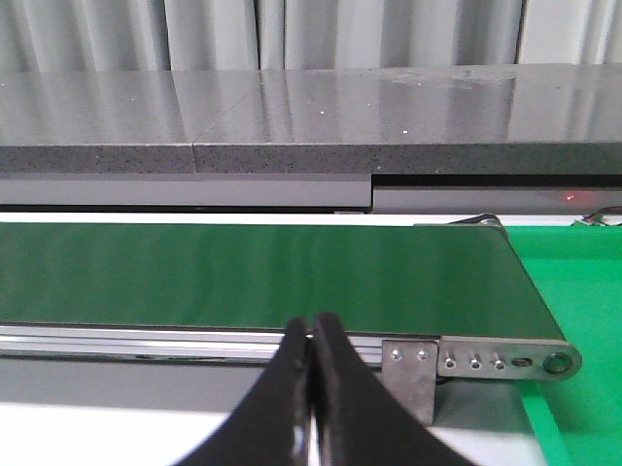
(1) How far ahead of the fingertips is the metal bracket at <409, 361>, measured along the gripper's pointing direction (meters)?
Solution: Roughly 0.148 meters
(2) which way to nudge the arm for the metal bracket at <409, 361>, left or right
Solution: Right
